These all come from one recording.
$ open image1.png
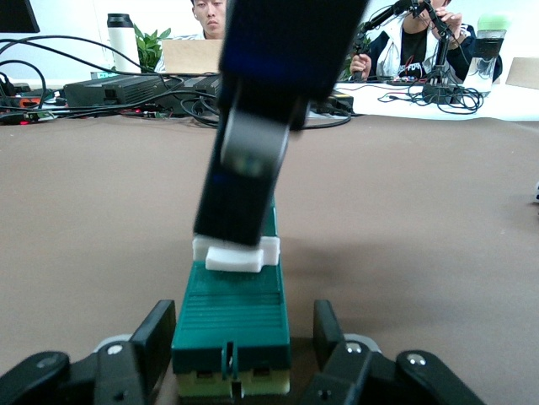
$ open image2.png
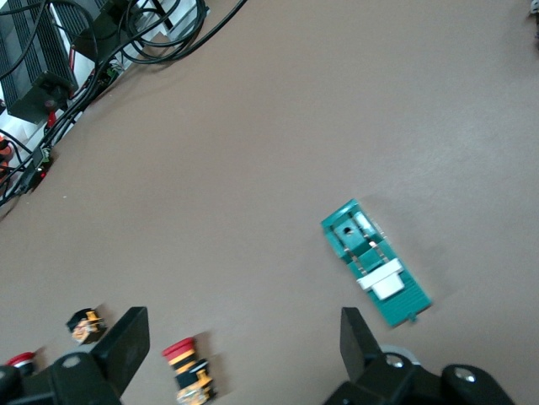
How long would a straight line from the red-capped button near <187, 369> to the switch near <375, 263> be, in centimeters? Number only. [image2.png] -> 25.1
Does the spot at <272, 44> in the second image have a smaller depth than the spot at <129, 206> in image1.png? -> no
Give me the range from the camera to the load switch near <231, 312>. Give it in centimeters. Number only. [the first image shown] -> 13.1
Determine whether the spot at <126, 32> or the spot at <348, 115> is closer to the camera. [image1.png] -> spot at <348, 115>
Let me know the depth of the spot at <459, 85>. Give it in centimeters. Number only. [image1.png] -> 85.0
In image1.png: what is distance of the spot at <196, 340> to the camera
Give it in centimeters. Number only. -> 12.0
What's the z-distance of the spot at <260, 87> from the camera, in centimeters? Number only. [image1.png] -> 11.5
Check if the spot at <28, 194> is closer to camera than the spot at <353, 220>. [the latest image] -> no
